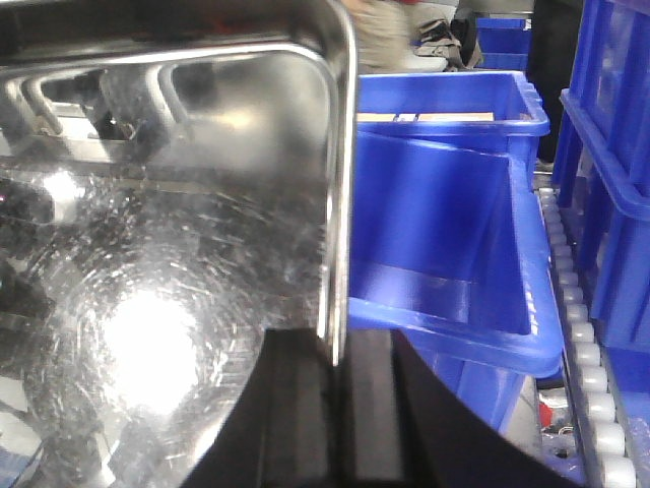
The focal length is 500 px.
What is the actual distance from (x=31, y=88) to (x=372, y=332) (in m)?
0.194

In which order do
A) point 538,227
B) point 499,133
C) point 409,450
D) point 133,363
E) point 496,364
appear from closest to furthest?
point 409,450
point 133,363
point 496,364
point 538,227
point 499,133

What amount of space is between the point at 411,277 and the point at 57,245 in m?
0.513

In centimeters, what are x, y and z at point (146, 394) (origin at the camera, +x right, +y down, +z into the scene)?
(-5.8, 5.4, 16.4)

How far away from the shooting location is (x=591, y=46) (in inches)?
26.19

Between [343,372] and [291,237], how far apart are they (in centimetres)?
7.3

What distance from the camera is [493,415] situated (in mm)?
344

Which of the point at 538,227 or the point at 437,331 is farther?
the point at 538,227

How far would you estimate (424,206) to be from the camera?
62.4 cm

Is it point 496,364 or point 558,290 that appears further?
point 558,290

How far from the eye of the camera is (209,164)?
190 mm

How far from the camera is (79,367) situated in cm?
17.4

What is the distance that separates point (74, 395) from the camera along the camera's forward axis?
172 millimetres

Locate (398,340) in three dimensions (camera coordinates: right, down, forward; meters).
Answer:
(0.016, 0.024, 0.109)

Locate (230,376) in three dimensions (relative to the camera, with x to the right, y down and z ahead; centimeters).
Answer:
(-3.0, 4.7, 15.9)

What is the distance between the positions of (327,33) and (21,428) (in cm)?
17.3

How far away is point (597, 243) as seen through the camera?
572 millimetres

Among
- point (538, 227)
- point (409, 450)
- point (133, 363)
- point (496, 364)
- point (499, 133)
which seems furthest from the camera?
point (499, 133)

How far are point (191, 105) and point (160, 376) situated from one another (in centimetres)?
9.8

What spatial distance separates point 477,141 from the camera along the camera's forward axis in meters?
0.582

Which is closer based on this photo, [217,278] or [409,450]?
[409,450]

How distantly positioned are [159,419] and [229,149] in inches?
3.73

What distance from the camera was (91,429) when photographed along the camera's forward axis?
0.168 metres
